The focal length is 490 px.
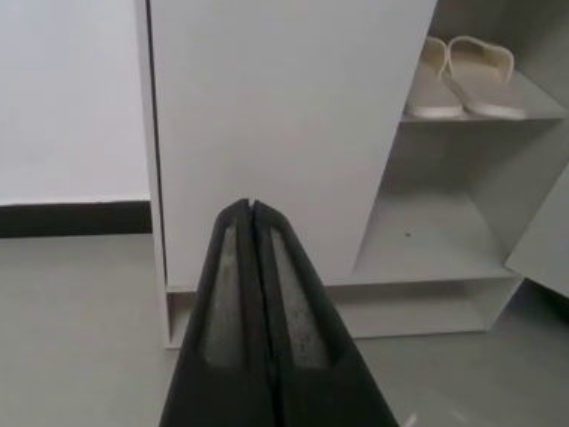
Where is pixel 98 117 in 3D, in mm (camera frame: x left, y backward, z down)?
(266, -671, -137)

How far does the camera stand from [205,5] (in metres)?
0.369

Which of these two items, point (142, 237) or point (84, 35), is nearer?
point (84, 35)

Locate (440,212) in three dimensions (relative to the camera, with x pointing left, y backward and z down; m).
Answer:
(-0.218, -0.740, -0.001)

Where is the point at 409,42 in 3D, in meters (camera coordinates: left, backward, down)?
(-0.101, -0.433, -0.142)

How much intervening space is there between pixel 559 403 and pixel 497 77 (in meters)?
0.441

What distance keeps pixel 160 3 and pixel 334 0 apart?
0.134 metres

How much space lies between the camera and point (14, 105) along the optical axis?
0.633m

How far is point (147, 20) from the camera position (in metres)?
0.363

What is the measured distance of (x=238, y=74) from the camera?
410mm

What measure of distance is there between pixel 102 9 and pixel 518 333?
739 millimetres

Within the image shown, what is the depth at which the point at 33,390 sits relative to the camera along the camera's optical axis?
0.583 meters

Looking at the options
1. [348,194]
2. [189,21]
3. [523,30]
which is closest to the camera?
[189,21]

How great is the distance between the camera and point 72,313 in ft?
2.202

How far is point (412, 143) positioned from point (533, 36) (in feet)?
0.714

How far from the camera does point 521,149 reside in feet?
2.154

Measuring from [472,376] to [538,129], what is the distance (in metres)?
0.337

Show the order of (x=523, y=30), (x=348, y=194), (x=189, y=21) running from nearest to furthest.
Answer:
(x=189, y=21), (x=348, y=194), (x=523, y=30)

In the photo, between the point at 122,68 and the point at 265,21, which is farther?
the point at 122,68

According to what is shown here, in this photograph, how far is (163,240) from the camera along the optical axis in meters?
0.510

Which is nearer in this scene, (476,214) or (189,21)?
(189,21)

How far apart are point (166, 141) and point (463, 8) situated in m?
0.472

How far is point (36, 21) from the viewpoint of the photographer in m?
0.577
